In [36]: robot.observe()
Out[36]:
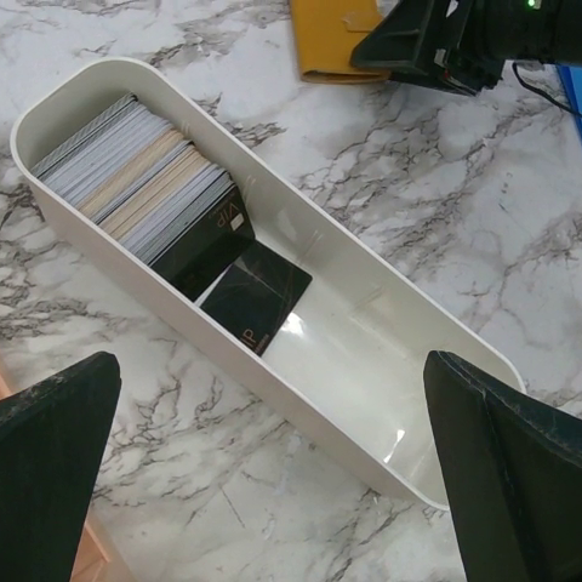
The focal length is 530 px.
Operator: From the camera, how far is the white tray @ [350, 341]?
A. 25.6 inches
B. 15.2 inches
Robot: B.
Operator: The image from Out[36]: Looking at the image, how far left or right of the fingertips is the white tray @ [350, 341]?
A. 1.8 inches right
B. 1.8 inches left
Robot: A.
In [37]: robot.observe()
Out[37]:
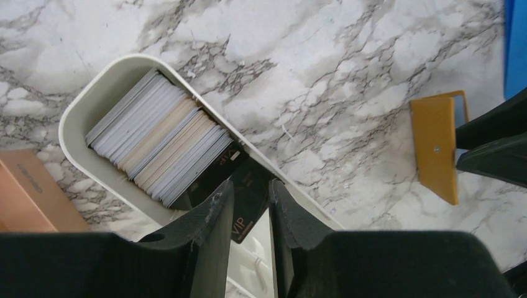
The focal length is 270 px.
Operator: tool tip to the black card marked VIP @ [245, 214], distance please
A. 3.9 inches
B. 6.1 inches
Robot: B.
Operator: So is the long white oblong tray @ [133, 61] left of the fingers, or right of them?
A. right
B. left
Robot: B.
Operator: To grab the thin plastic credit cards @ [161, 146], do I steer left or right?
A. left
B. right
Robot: A.
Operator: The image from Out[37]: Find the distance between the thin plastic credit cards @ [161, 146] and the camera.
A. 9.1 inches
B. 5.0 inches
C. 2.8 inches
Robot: A.
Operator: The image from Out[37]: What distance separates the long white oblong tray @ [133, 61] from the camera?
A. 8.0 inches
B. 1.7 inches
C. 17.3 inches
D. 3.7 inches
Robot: A.
